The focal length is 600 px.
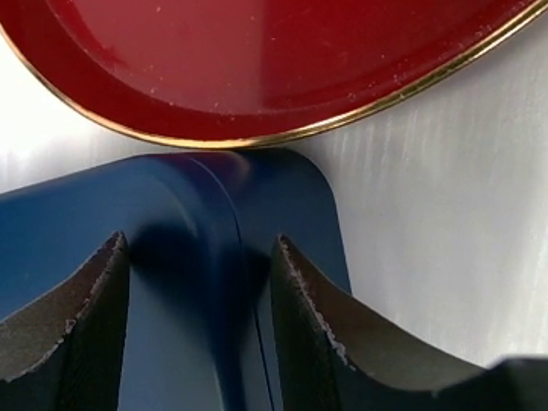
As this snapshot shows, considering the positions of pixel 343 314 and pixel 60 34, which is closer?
pixel 343 314

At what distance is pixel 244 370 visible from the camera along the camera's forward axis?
0.14m

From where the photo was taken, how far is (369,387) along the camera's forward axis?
6.4 centimetres

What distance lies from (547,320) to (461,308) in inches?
0.78

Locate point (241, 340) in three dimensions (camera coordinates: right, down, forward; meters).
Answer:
(-0.008, 0.031, 0.138)

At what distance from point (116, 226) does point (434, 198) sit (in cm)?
8.3

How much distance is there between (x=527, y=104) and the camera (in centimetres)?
14.8

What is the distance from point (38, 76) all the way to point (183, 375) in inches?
5.03

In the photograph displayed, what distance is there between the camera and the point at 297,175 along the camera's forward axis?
16.6 centimetres

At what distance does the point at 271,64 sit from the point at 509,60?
62mm

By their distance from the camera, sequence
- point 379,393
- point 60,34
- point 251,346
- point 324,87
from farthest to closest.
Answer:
point 60,34 > point 324,87 > point 251,346 > point 379,393

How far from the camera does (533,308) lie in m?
0.15

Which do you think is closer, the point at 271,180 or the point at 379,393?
the point at 379,393

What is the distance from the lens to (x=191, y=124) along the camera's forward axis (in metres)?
0.18

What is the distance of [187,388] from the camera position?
0.14 metres

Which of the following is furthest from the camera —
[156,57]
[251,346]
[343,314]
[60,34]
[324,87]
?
[60,34]

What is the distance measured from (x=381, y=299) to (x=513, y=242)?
0.129ft

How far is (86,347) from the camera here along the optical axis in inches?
3.47

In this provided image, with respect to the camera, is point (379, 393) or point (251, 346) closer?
point (379, 393)

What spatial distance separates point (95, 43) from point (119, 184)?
0.309 feet

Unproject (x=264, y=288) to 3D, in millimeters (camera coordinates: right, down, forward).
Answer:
(-3, 20, 145)

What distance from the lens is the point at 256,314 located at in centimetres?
14.3

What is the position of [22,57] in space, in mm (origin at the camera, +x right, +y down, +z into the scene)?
(-95, -56, 215)
